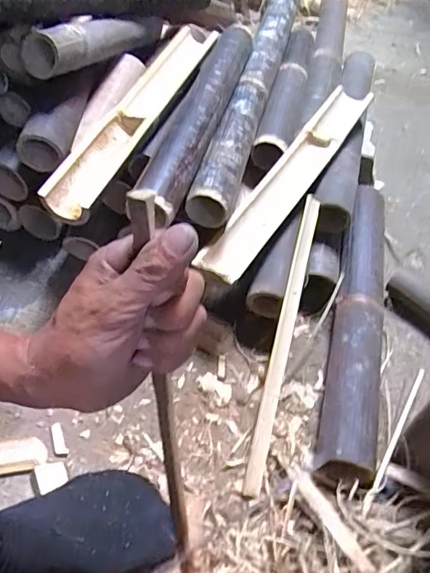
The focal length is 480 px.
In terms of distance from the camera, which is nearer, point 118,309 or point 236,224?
point 118,309

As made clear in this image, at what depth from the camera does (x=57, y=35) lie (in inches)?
24.42

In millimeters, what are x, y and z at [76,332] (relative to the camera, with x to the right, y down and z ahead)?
(-78, 26, 274)

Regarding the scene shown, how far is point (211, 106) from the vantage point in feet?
2.284

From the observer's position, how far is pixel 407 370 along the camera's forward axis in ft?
2.195

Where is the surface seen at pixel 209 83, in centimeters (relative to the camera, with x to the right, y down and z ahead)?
(-0.8, -30.6, 71.5)

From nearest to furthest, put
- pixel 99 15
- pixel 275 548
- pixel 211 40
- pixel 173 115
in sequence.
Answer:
pixel 275 548 → pixel 173 115 → pixel 99 15 → pixel 211 40

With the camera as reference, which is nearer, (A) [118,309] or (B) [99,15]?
(A) [118,309]

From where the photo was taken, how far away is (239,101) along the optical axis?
2.454 ft

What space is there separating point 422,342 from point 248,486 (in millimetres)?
324

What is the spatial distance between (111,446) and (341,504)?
0.274 m

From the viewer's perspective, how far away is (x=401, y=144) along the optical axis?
1.040m

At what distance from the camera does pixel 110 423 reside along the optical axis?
2.021 feet

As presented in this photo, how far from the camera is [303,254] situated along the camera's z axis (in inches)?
26.93

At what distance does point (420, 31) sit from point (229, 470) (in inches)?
47.92

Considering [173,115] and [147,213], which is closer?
[147,213]

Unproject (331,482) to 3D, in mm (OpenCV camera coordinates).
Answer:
(128, 216, 546)

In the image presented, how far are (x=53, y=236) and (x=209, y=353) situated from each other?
0.317 meters

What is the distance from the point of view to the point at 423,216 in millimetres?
880

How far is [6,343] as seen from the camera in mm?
296

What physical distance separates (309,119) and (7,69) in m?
0.475

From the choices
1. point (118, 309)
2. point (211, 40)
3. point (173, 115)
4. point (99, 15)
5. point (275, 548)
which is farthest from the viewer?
point (211, 40)

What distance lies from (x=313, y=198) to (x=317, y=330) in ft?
0.628
